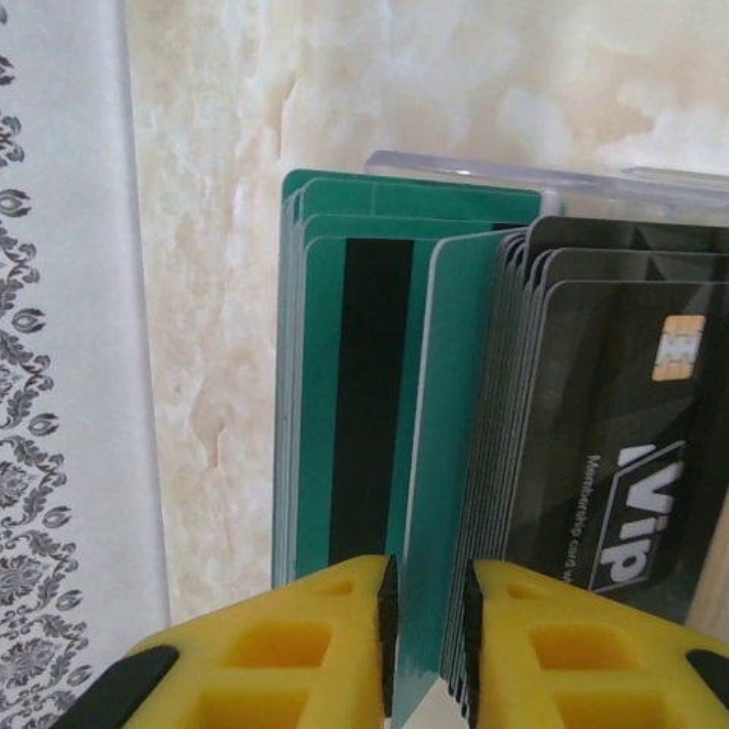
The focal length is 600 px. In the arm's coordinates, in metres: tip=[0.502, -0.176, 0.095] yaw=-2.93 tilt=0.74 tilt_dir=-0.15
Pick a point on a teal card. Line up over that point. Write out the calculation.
Teal card: pixel (433, 456)
Where the gripper would land: (432, 587)
Gap right in the image ≈ 0.001 m
Gap up in the image ≈ 0.022 m
Image right, in the arm's axes = (cos(yaw), sin(yaw)) = (cos(-2.93), sin(-2.93)) = (-0.978, -0.210)
Image up, in the arm's axes = (-sin(yaw), cos(yaw)) = (0.210, -0.978)
Move = gap right × image right + gap up × image up = 0.001 × (-0.978, -0.210) + 0.022 × (0.210, -0.978) = (0.004, -0.022) m
New position = tip + move = (0.502, -0.176) + (0.004, -0.022) = (0.506, -0.198) m
Distance to move = √(0.004² + (-0.022)²) = 0.022 m
Lined up already (within 0.02 m)? 0.022 ≥ 0.02, so no
